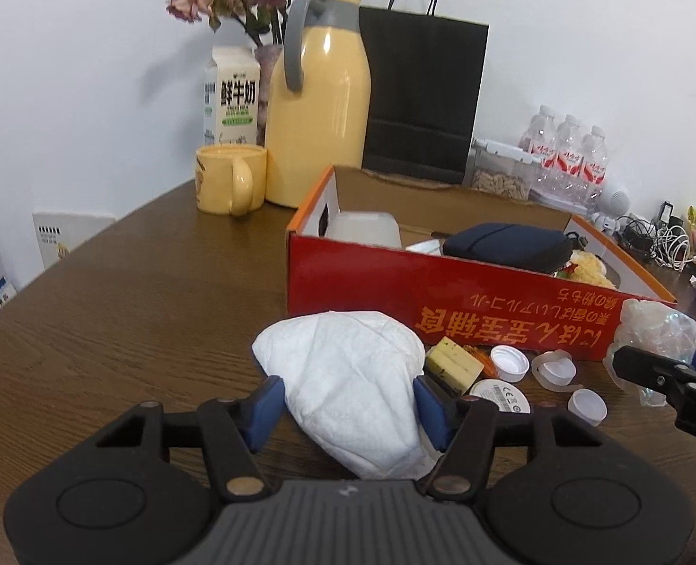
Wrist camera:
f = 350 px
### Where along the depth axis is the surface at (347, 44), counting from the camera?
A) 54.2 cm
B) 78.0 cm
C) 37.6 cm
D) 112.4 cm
C) 37.6 cm

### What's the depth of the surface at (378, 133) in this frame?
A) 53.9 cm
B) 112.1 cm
A) 53.9 cm

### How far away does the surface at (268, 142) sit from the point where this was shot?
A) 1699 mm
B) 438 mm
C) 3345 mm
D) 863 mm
B) 438 mm

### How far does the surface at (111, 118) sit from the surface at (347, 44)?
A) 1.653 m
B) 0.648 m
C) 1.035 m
B) 0.648 m

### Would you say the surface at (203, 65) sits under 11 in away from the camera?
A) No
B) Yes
A) No

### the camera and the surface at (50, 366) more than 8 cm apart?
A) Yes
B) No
A) Yes

